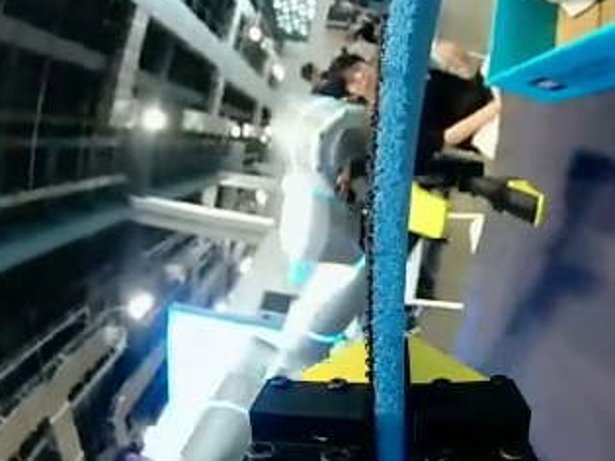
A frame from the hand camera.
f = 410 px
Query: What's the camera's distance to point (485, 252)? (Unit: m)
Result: 0.87 m
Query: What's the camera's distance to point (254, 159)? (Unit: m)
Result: 7.62 m
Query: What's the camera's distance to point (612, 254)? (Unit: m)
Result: 0.44 m
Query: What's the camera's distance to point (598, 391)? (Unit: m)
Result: 0.42 m
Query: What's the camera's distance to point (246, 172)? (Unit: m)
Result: 7.65 m
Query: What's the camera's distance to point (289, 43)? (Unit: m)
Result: 6.88 m
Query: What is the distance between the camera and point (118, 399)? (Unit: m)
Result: 6.65 m
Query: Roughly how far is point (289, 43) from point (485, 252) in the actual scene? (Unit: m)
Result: 6.94 m
